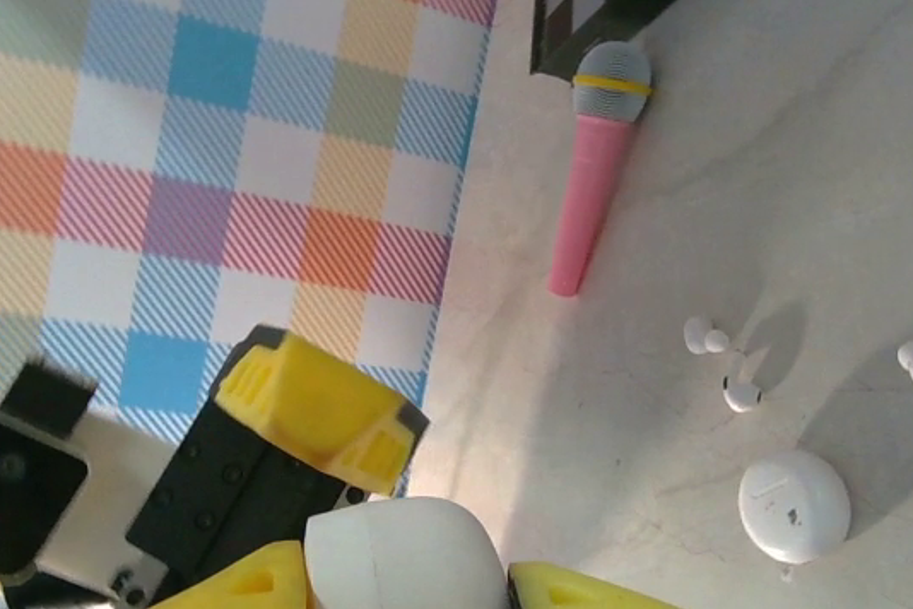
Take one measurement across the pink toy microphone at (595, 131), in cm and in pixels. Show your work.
Real size: about 14.6 cm
Opposite edges: (554, 248), (627, 43)
Size in pixels = sqrt((627 - 554)^2 + (248 - 43)^2) = 218 px
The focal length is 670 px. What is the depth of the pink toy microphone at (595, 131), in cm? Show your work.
Distance from the camera = focal length * real size / size in pixels = 670 * 14.6 / 218 = 44.9 cm
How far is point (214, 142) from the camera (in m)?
0.751
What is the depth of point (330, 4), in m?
0.772
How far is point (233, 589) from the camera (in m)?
0.079
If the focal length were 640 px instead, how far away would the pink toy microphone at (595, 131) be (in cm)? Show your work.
Distance from the camera = focal length * real size / size in pixels = 640 * 14.6 / 218 = 42.9 cm
